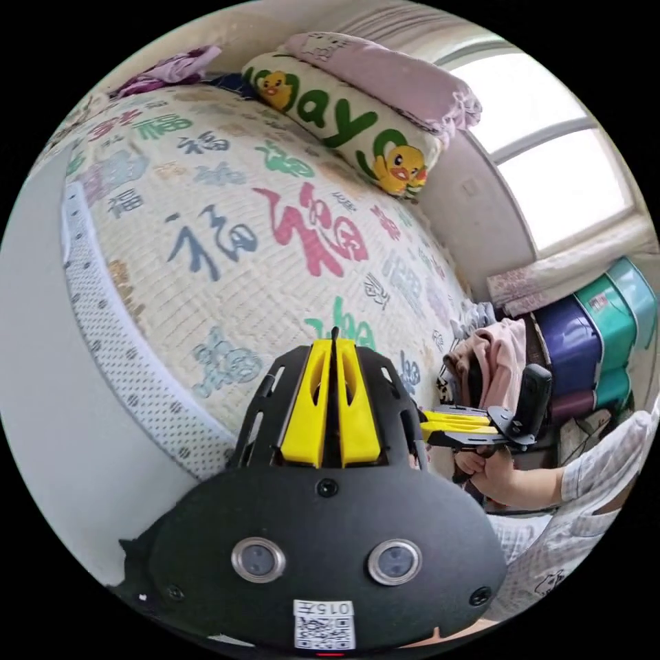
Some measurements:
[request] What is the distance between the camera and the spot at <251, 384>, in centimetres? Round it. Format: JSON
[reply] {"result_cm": 15}
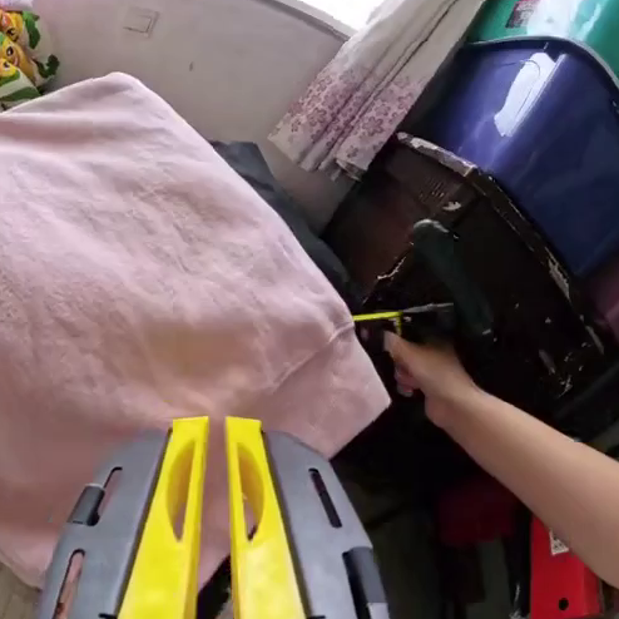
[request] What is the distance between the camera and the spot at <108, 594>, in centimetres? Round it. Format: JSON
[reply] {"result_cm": 4}
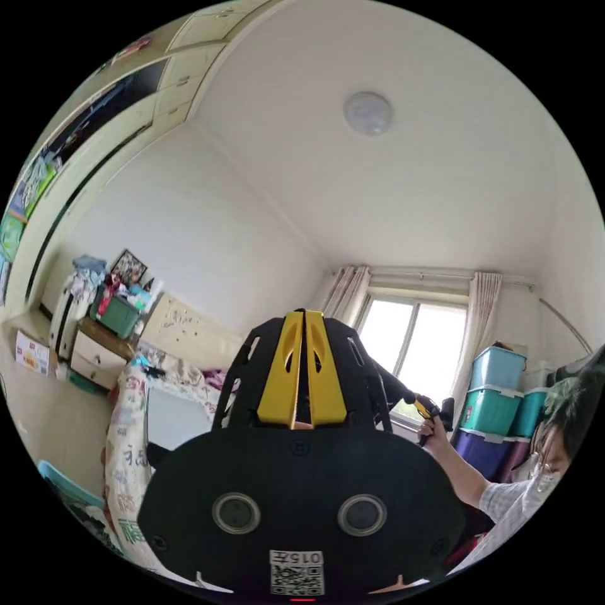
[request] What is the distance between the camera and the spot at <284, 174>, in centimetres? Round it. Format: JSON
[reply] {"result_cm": 179}
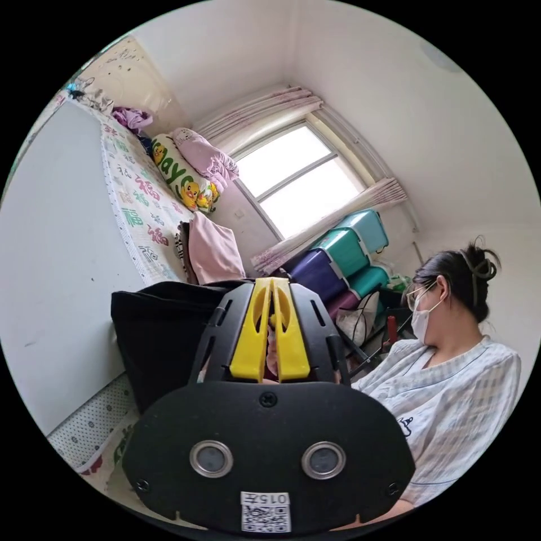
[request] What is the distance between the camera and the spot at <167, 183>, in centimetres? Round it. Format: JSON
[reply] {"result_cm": 115}
